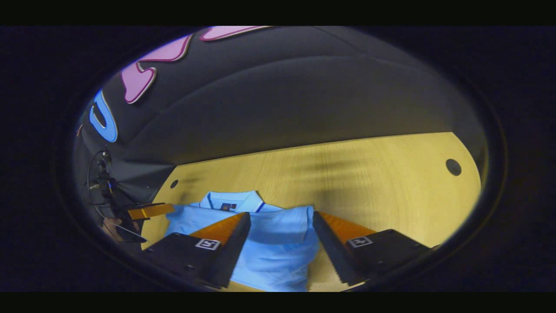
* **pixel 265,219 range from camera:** 20.1 cm
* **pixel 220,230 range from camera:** 9.9 cm
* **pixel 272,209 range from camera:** 22.1 cm
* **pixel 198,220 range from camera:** 22.9 cm
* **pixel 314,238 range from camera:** 15.6 cm
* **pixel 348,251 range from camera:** 5.8 cm
